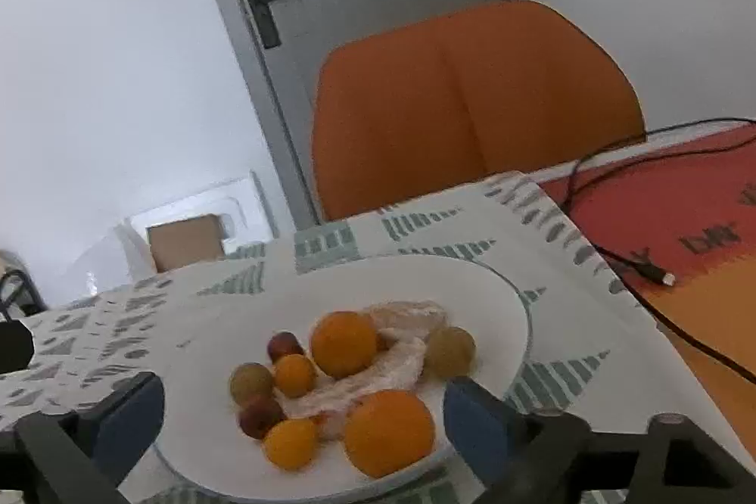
**Question:** How wide is the small orange fruit at (x=290, y=446) from the gripper's point of view?
A) 0.027 meters
B) 0.016 meters
**Answer:** A

**Question:** what is distance of the white plate to the camera
A) 0.285 meters
B) 0.137 meters
**Answer:** A

**Question:** Report the point-to-point distance between the small orange fruit at (x=290, y=446) and the white plate at (x=202, y=442).
A) 0.053 meters
B) 0.015 meters
C) 0.028 meters
D) 0.008 meters
**Answer:** A

